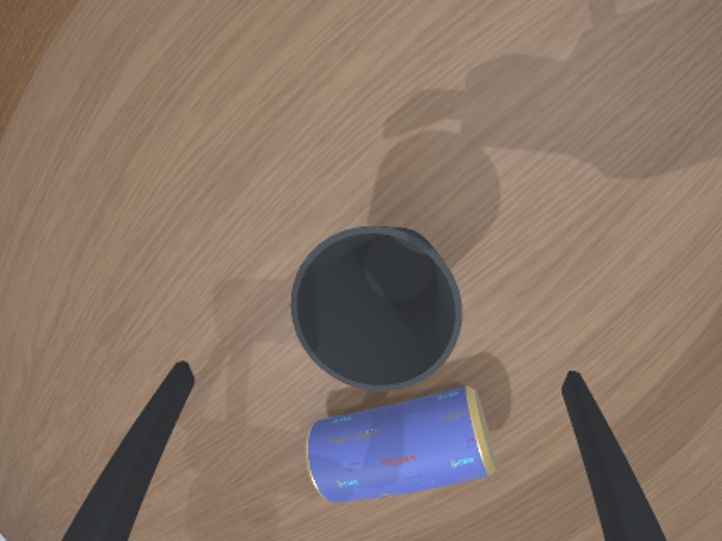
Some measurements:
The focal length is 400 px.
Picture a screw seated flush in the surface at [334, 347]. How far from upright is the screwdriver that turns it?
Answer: about 83 degrees
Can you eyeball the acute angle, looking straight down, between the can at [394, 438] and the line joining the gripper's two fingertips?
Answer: about 19 degrees
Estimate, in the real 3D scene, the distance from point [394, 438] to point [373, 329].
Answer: about 7.4 cm
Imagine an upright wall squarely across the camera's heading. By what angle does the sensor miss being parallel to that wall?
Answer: about 73 degrees
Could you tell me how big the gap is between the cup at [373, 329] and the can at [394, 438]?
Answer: about 5.7 cm
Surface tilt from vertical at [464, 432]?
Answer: about 53 degrees
